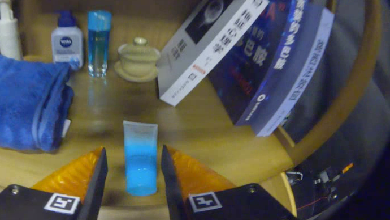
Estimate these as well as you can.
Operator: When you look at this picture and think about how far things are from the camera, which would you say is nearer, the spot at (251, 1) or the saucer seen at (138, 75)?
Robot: the spot at (251, 1)
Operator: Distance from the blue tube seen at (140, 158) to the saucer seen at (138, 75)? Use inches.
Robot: 7.7 in
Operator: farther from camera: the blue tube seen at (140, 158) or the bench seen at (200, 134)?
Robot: the bench
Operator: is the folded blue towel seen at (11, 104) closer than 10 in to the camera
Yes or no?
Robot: yes
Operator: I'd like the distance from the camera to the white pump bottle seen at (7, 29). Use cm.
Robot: 15.7 cm
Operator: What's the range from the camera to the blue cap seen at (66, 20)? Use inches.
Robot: 8.9 in
